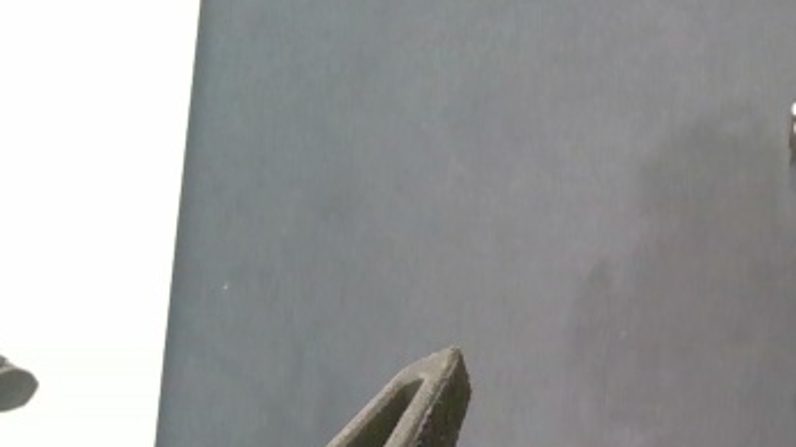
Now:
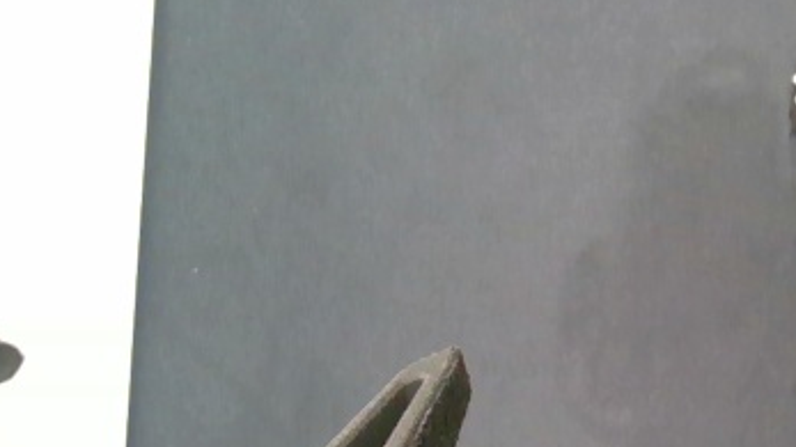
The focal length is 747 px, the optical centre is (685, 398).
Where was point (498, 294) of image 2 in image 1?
[513, 310]
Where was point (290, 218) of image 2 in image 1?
[316, 238]
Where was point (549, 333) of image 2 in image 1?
[560, 347]
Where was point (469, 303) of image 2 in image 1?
[484, 318]
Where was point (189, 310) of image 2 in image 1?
[218, 324]
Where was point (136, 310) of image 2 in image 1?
[168, 324]
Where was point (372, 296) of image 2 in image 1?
[393, 312]
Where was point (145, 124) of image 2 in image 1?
[183, 151]
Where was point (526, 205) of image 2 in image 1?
[540, 226]
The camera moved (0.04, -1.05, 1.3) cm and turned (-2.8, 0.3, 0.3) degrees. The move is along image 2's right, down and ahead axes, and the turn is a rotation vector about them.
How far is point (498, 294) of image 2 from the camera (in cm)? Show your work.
Match in image 1: (513, 310)
Lens distortion: small
Corrected for the turn = (513, 310) rotated by (2.8, -0.3, -0.3) degrees = (507, 274)
Disparity in y = 274 - 294 = -20 px
Pixels from centre = 274 - 398 = -124 px
Depth = (focal length * move down - pixels from centre * move ahead) / disparity = (747 * (-1.05) - (-124) * 1.3) / (-20) = (-784.35 - (-161.2)) / (-20) = -623.15 / (-20) = 31.2 cm
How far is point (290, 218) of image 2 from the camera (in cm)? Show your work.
Match in image 1: (316, 238)
Lens distortion: small
Corrected for the turn = (316, 238) rotated by (2.8, -0.3, -0.3) degrees = (306, 201)
Disparity in y = 201 - 218 = -17 px
Pixels from centre = 201 - 398 = -197 px
Depth = (focal length * move down - pixels from centre * move ahead) / disparity = (747 * (-1.05) - (-197) * 1.3) / (-17) = (-784.35 - (-256.1)) / (-17) = -528.25 / (-17) = 31.1 cm
